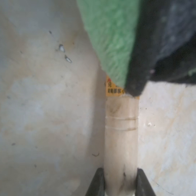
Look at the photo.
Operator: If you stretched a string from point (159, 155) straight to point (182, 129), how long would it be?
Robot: That's roughly 0.037 m.
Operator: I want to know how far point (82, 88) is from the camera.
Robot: 0.087 m from the camera.
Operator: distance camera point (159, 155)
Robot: 0.107 m.
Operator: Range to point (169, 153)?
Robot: I'd say 0.111 m.
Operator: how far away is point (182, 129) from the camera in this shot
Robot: The camera is 0.114 m from point (182, 129).
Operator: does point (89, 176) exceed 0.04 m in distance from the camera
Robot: Yes
